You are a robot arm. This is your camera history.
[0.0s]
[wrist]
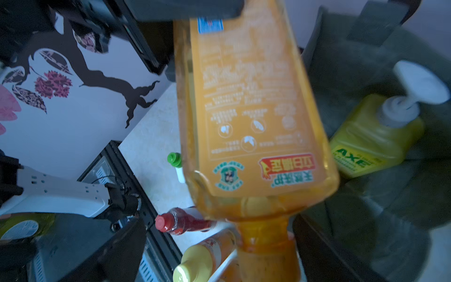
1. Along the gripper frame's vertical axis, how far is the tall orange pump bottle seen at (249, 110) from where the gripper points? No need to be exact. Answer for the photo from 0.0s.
Up: 6 centimeters.
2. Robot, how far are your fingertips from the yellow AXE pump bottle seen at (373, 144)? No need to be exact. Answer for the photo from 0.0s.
About 26 centimeters.
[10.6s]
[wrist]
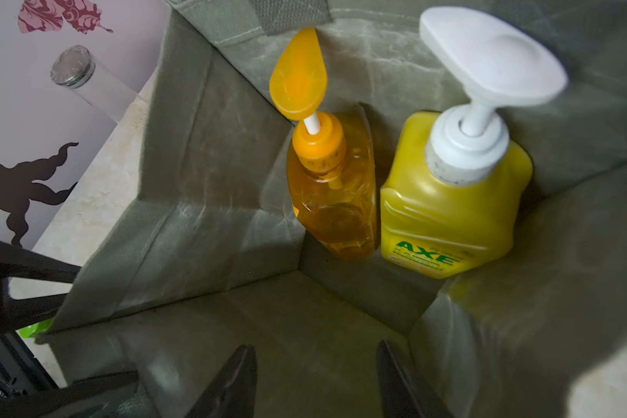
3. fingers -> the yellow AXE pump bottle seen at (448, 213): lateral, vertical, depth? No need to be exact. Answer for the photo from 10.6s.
Right: 7 centimeters; up: 2 centimeters; forward: 6 centimeters.
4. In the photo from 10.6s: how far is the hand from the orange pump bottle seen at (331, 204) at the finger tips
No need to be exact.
About 11 centimeters.
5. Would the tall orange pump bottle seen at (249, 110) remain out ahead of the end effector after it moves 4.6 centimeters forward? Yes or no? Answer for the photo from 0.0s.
No.
